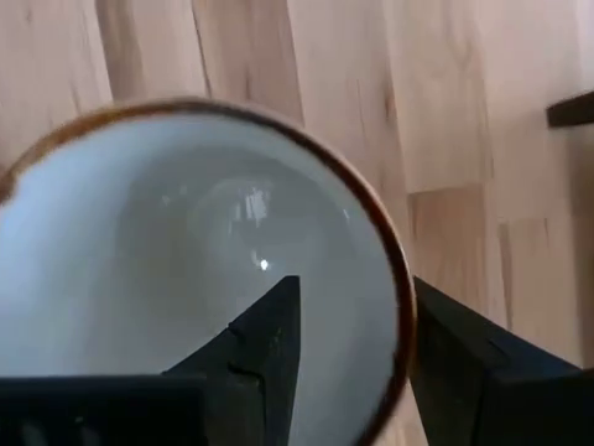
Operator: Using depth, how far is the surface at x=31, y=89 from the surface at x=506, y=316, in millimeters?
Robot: I'd say 256 mm.
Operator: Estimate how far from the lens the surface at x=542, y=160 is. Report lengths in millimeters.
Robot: The depth is 190 mm.
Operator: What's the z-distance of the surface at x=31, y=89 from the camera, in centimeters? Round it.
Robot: Depth: 19 cm.
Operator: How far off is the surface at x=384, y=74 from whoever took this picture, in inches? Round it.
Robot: 7 in from the camera.
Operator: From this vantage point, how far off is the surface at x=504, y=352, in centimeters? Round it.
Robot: About 6 cm.
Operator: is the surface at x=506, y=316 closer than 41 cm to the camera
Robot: Yes
